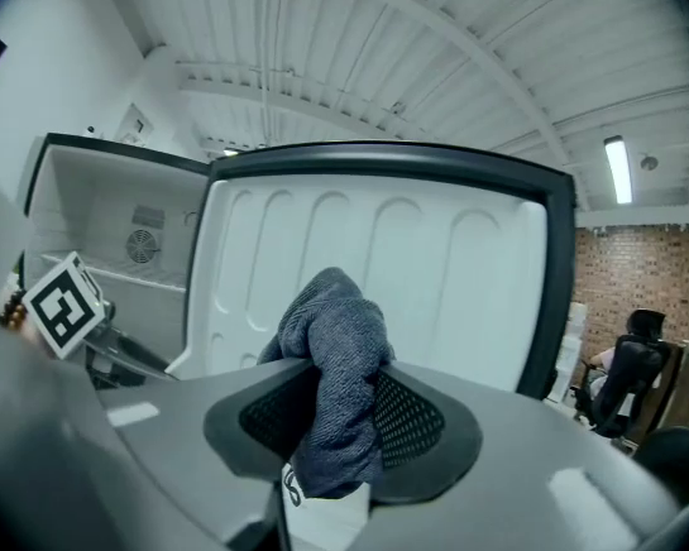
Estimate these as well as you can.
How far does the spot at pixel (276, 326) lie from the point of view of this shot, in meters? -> 0.182 m
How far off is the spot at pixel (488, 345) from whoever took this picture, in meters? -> 0.119 m
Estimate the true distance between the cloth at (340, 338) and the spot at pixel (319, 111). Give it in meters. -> 2.594 m
